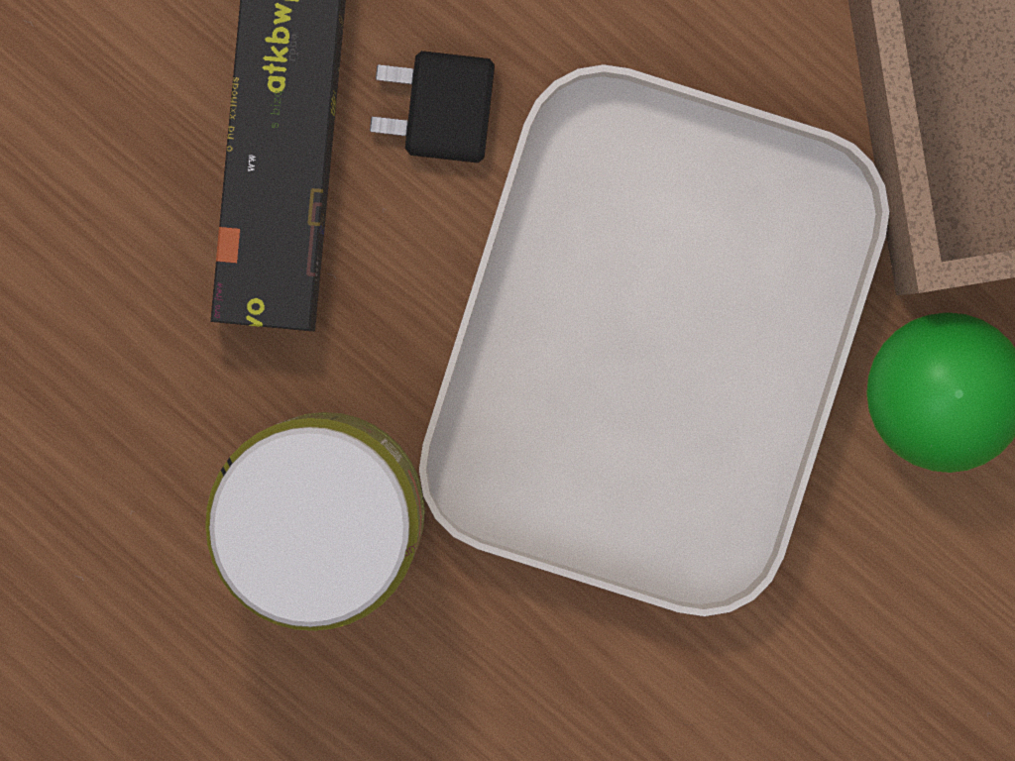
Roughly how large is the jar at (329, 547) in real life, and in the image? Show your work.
Actual size ~ 8.4 cm
Opposite edges: (269, 427), (364, 617)
Size in the image = sqrt((364 - 269)**2 + (617 - 427)**2) = 212 px
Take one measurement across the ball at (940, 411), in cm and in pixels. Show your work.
Actual size ~ 6.5 cm
Opposite edges: (940, 313), (940, 471)
Size in the image = 471 - 313 = 158 px
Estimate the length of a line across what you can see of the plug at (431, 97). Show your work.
Actual size ~ 4.4 cm
Opposite edges: (425, 157), (437, 52)
Size in the image = sqrt((437 - 425)**2 + (157 - 52)**2) = 106 px
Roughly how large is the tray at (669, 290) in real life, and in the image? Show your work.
Actual size ~ 21.0 cm
Opposite edges: (578, 579), (730, 100)
Size in the image = sqrt((730 - 578)**2 + (579 - 100)**2) = 503 px
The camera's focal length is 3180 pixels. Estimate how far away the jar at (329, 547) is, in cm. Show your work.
Distance = focal length * actual size / size in the image = 3180 * 8.4 / 212 = 126.0 cm
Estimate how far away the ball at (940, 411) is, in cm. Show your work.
Distance = focal length * actual size / size in the image = 3180 * 6.5 / 158 = 130.8 cm
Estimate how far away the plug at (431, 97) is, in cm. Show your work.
Distance = focal length * actual size / size in the image = 3180 * 4.4 / 106 = 132.0 cm
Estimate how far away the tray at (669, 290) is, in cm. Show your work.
Distance = focal length * actual size / size in the image = 3180 * 21.0 / 503 = 132.8 cm
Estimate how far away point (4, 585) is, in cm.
135.9
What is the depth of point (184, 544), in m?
1.359
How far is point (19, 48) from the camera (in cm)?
135.6
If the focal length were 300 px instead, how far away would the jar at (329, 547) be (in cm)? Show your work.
Distance = focal length * actual size / size in the image = 300 * 8.4 / 212 = 11.9 cm
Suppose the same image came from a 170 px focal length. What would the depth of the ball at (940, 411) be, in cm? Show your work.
Distance = focal length * actual size / size in the image = 170 * 6.5 / 158 = 7.0 cm
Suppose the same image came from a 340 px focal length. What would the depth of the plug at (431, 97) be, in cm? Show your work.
Distance = focal length * actual size / size in the image = 340 * 4.4 / 106 = 14.1 cm
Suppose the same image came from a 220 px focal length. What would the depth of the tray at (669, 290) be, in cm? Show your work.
Distance = focal length * actual size / size in the image = 220 * 21.0 / 503 = 9.2 cm
